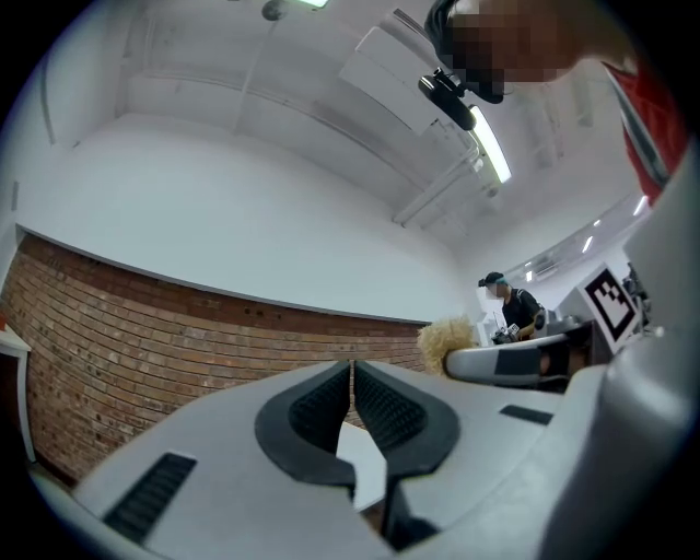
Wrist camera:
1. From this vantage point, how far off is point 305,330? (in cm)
105.5 cm, roughly.
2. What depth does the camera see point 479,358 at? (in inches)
About 3.9 in.
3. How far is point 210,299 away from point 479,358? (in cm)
Roughly 113.9 cm in a straight line.
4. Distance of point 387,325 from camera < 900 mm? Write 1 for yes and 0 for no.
0
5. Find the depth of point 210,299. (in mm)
It's roughly 786 mm from the lens.
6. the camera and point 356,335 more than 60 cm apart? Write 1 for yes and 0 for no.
1
